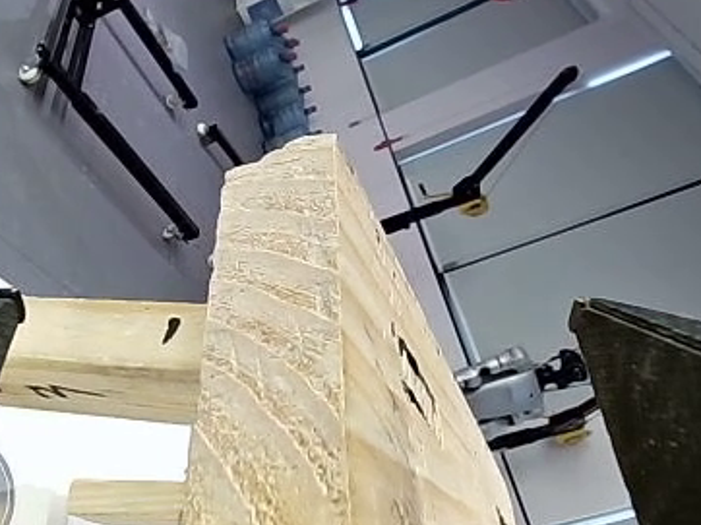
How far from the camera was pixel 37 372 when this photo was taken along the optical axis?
10.9cm

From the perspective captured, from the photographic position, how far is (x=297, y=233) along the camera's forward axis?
10.1 cm

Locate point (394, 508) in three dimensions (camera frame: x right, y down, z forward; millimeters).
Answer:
(6, 33, 80)

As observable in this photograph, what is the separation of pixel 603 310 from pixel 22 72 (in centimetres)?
183.8

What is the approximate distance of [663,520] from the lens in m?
0.08

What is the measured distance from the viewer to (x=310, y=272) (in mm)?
94

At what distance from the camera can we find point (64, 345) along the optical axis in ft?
0.35

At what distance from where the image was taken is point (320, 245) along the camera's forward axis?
0.10 m

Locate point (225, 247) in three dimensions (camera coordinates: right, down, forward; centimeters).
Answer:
(-2.2, -0.3, 10.2)

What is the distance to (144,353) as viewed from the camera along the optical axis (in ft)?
0.35

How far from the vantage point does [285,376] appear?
0.08 metres

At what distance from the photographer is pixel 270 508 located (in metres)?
0.07

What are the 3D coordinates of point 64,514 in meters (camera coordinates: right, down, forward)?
(-0.153, 0.135, 0.307)
